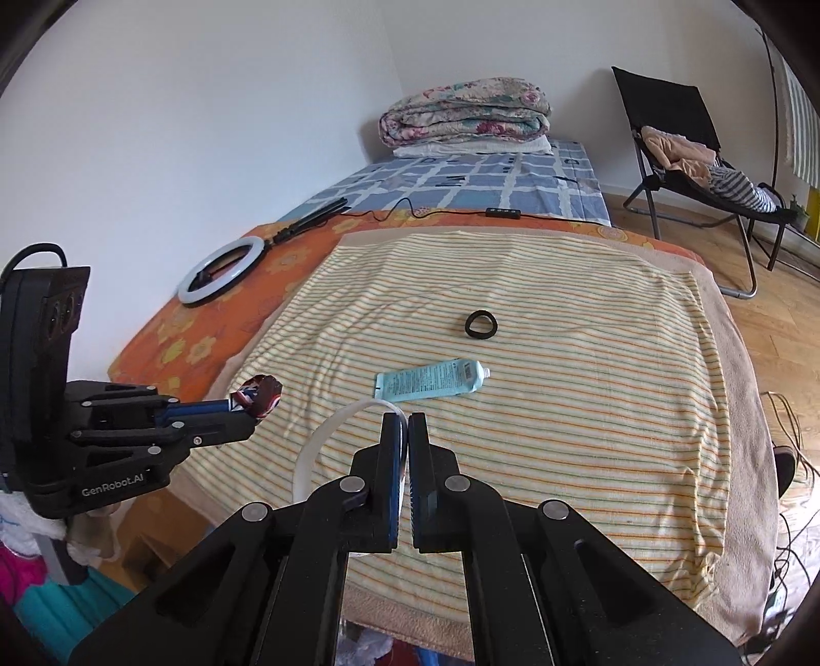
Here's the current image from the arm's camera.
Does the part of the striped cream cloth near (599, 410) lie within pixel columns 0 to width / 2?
no
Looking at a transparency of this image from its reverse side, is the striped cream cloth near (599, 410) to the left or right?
left
